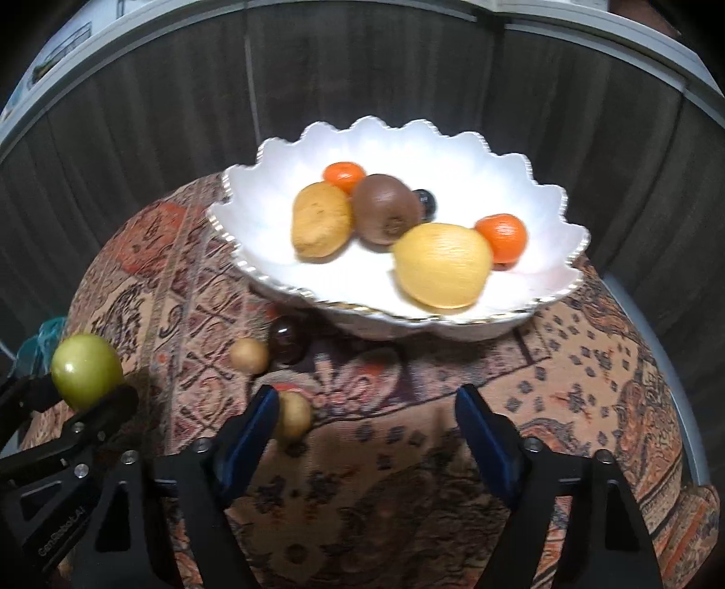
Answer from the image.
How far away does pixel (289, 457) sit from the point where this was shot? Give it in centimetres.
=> Roughly 12.9 cm.
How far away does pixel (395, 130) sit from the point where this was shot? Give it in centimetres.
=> Roughly 27.2 cm.
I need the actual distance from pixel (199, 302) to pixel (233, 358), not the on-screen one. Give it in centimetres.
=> Roughly 7.2 cm.
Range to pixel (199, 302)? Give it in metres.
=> Roughly 0.188 m.
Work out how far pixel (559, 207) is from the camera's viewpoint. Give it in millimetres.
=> Roughly 185 mm.
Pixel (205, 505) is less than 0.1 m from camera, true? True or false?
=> True.
